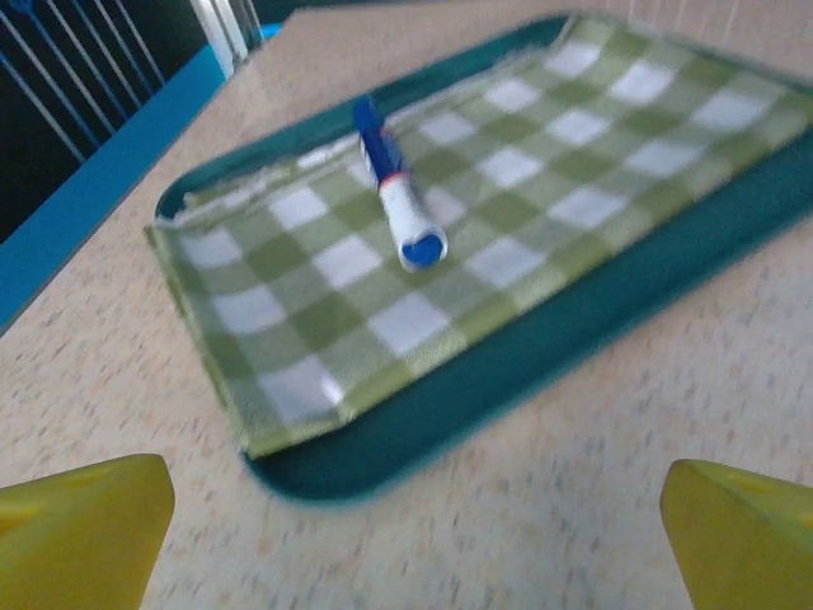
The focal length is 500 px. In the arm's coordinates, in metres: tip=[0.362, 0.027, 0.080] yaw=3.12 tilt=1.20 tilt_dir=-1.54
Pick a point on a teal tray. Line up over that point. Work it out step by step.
Teal tray: at (534, 369)
Where the gripper would land: (443, 577)
Error right in the image ≈ 0.036 m
Error up in the image ≈ 0.066 m
Image right, in the arm's axes = (cos(yaw), sin(yaw)) = (cos(3.12), sin(3.12)) = (-1.000, 0.022)
Image up, in the arm's axes = (-sin(yaw), cos(yaw)) = (-0.022, -1.000)
Move = error right × image right + error up × image up = 0.036 × (-1.000, 0.022) + 0.066 × (-0.022, -1.000) = (-0.037, -0.065) m
Target = tip + move = (0.362, 0.027) + (-0.037, -0.065) = (0.325, -0.038) m
Length of the move = √((-0.037)² + (-0.065)²) = 0.075 m
Already lined up (within 0.02 m)? 0.075 ≥ 0.02, so no
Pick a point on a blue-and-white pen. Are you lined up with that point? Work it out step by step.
Blue-and-white pen: at (396, 189)
Where the gripper would land: (443, 577)
Error right in the image ≈ -0.013 m
Error up in the image ≈ 0.149 m
Image right, in the arm's axes = (cos(yaw), sin(yaw)) = (cos(3.12), sin(3.12)) = (-1.000, 0.022)
Image up, in the arm's axes = (-sin(yaw), cos(yaw)) = (-0.022, -1.000)
Move = error right × image right + error up × image up = -0.013 × (-1.000, 0.022) + 0.149 × (-0.022, -1.000) = (0.010, -0.149) m
Target = tip + move = (0.362, 0.027) + (0.010, -0.149) = (0.372, -0.122) m
Length of the move = √(0.010² + (-0.149)²) = 0.149 m
Lined up (within 0.02 m)? 0.149 ≥ 0.02, so no
